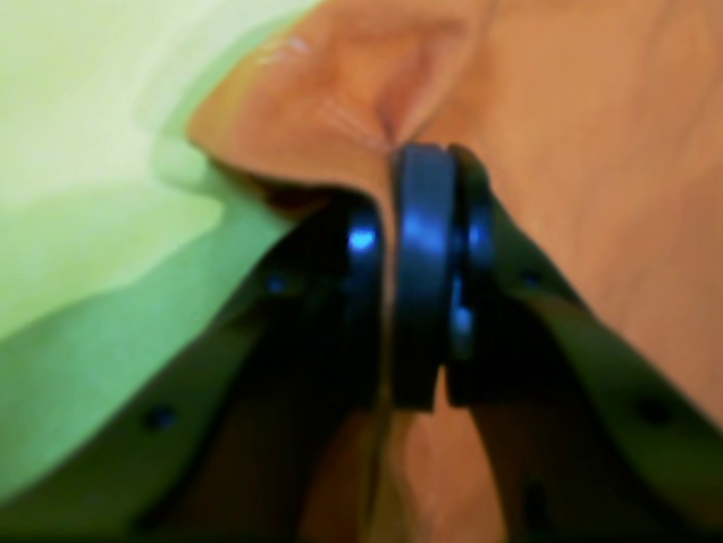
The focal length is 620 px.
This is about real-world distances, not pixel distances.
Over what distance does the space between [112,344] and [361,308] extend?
43 mm

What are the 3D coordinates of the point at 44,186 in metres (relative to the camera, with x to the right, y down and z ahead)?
(-0.050, -0.014, 0.101)

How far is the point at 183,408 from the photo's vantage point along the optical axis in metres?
0.070

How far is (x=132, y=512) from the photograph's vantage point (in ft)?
0.186

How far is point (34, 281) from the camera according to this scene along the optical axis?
102mm

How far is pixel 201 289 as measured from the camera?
115mm

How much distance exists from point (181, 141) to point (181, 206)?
0.011 meters

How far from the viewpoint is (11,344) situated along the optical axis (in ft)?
0.336

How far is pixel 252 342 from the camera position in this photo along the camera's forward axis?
0.080 meters

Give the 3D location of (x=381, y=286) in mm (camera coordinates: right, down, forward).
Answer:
(4, 2, 105)

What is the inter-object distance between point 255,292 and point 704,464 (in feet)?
0.199

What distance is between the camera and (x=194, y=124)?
0.111 m

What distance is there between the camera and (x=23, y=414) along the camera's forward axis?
0.105m

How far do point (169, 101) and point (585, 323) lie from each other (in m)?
0.078

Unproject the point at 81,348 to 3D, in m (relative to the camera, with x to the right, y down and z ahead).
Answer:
(-0.046, 0.013, 0.108)

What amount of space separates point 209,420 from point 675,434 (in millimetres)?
48

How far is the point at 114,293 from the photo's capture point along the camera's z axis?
0.357 ft

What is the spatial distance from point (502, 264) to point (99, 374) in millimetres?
70
